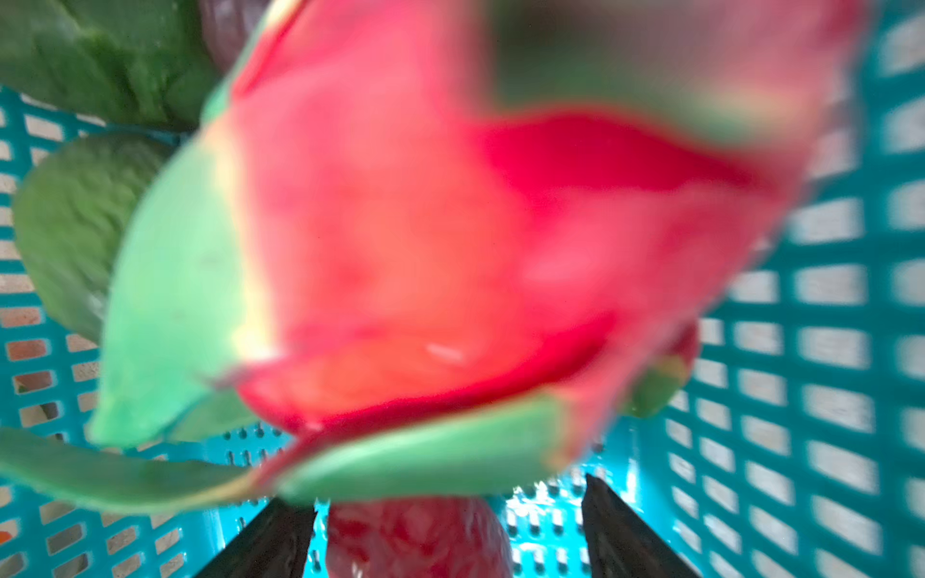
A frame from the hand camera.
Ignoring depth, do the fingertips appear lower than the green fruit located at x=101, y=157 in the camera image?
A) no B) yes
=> B)
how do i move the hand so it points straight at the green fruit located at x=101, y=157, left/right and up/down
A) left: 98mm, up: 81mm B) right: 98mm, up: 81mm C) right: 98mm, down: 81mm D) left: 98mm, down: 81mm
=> A)
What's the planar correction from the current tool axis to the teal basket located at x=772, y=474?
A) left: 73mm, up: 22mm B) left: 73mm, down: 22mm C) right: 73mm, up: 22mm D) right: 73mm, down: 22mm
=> C)
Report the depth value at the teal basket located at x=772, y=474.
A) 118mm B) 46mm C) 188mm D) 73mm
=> D)
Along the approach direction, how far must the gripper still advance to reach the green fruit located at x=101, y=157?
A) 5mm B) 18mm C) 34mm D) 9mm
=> C)
